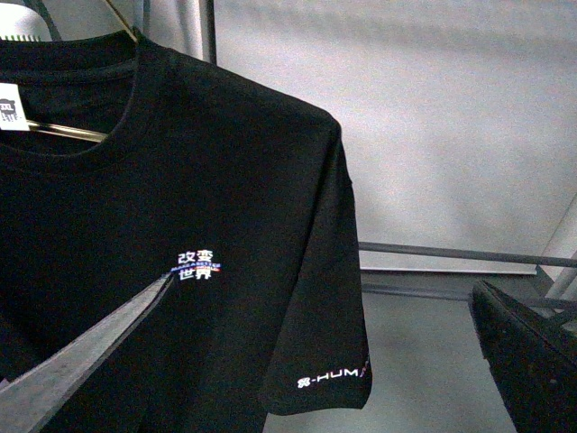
The T-shirt at [224, 181] has a depth from the camera of 298 mm.
The direct distance between the T-shirt at [224, 181] and pixel [322, 313] works out to 156 mm.
The distance from the camera to pixel [126, 327] is 76 mm.
The estimated depth of pixel [91, 154] from the camera is 261 mm.
A straight line from pixel [93, 142] to pixel [126, 327] would be 248 mm long.
From the viewpoint of this photo, pixel [116, 130] is 256 mm away.
